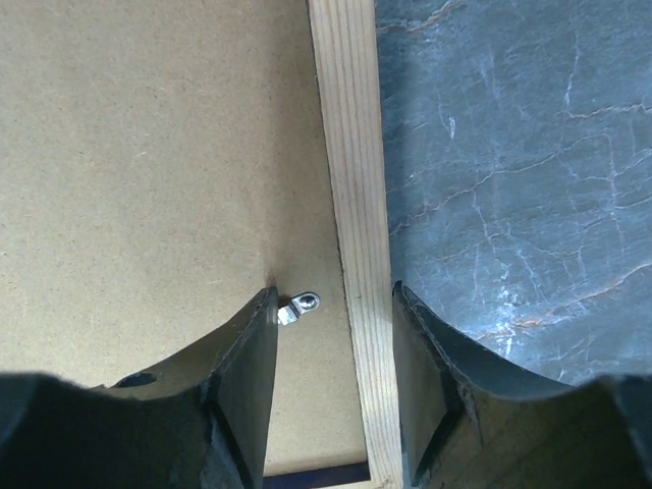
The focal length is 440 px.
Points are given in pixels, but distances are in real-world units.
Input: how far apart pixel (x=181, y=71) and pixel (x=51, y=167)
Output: 4.7cm
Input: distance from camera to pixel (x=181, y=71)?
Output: 11.4cm
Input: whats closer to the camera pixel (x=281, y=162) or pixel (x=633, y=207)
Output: pixel (x=281, y=162)
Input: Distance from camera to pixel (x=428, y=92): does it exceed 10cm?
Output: yes
